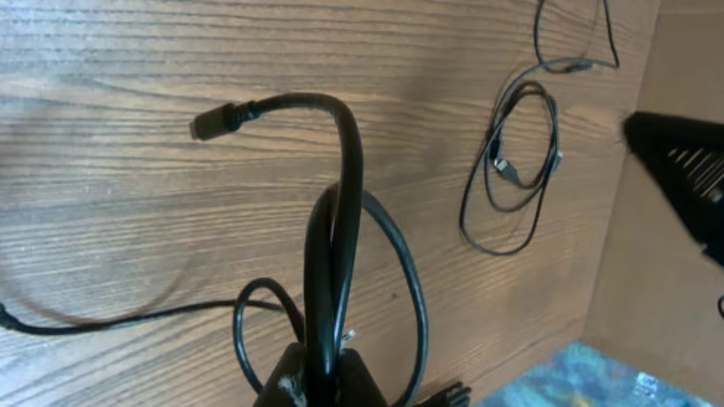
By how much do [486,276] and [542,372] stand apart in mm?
535

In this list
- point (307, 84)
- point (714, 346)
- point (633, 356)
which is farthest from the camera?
point (633, 356)

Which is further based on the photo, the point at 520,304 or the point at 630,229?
the point at 630,229

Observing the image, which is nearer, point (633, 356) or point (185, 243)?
point (185, 243)

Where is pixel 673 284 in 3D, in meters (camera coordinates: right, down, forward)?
(0.522, 0.136, 0.833)

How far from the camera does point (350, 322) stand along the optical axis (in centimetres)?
46.8

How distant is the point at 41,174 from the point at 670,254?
90.9cm

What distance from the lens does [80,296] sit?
28.6 cm

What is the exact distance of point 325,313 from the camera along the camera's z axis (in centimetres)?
9.1

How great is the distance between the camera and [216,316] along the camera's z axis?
14.18 inches

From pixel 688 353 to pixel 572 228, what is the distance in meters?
0.31

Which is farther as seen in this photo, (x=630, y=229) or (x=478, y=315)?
(x=630, y=229)

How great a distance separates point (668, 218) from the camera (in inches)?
32.47

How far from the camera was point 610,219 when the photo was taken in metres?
0.89

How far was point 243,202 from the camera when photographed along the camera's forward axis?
0.35 meters

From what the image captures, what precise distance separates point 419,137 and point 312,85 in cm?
14.1

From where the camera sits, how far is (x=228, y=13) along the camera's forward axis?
30.7cm

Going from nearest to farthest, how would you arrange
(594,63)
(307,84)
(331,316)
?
(331,316) < (307,84) < (594,63)

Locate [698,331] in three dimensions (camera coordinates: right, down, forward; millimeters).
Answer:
(551, 210, 817)

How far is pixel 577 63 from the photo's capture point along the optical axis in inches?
25.69

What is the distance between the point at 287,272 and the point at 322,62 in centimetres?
17.2

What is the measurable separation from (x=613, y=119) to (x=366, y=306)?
1.800 feet

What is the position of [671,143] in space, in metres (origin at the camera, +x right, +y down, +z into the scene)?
(0.178, -0.035, 0.285)
